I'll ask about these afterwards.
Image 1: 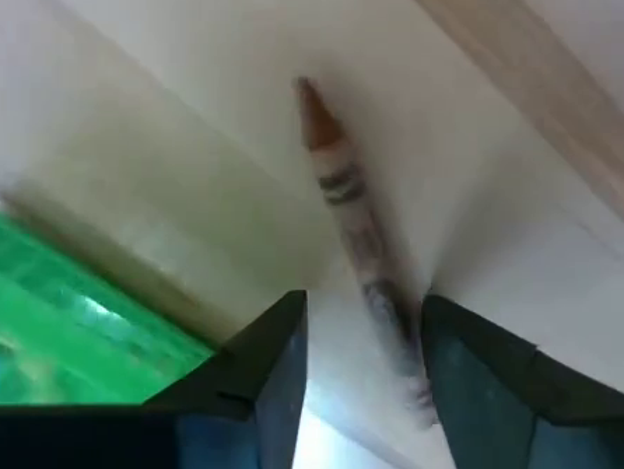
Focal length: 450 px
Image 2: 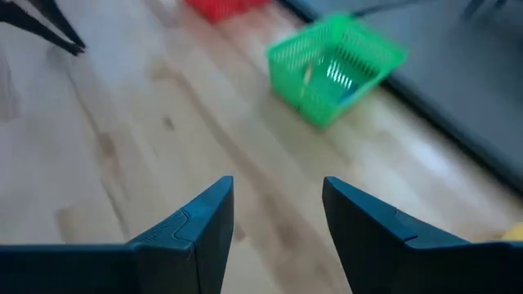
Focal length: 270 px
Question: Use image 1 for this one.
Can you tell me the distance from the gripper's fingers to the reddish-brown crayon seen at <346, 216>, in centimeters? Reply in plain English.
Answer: roughly 2.7 centimetres

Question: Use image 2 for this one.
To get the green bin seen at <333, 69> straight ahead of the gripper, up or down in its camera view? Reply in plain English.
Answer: Up, in the image.

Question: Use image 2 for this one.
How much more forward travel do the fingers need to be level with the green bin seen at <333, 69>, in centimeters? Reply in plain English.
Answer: 29.6 centimetres ahead.

